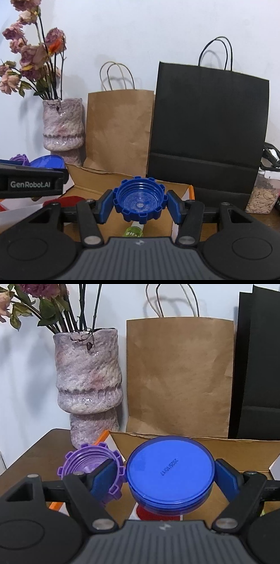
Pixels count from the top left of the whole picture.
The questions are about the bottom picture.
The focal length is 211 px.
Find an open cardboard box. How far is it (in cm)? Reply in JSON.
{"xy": [251, 446], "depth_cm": 33.5}
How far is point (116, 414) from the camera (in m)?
0.427
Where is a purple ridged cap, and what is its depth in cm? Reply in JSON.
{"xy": [81, 461], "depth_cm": 15.0}
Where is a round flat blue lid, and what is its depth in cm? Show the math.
Pixel: (170, 472)
Endpoints: (126, 473), (214, 477)
Span in pixels = √((214 - 126)² + (477 - 473)²) = 88 px
Physical span ≈ 6.0 cm
Depth = focal length × physical span / span in pixels = 211 × 6.0 / 88 = 14.4 cm
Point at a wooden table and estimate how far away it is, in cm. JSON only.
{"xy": [34, 457], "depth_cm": 37.1}
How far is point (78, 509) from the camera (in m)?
0.066
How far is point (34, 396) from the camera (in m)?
0.504
